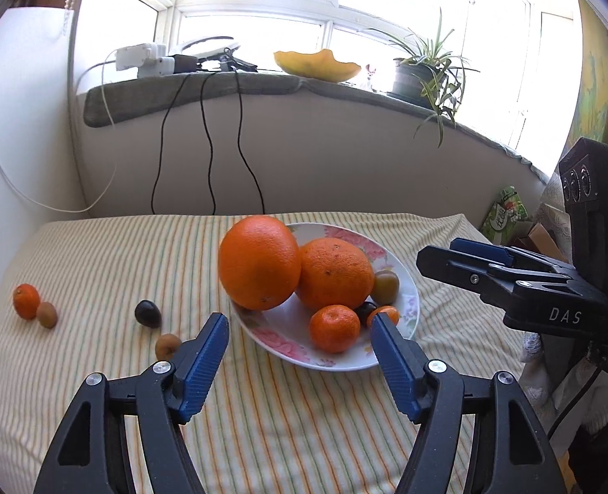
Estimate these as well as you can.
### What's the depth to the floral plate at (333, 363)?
6.4 inches

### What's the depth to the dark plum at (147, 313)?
7.0 inches

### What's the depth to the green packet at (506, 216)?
24.8 inches

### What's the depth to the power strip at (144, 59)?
11.1 inches

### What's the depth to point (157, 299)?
8.3 inches

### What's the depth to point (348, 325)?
6.7 inches

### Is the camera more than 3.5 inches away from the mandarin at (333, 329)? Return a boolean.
true

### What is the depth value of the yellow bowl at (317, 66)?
14.6 inches

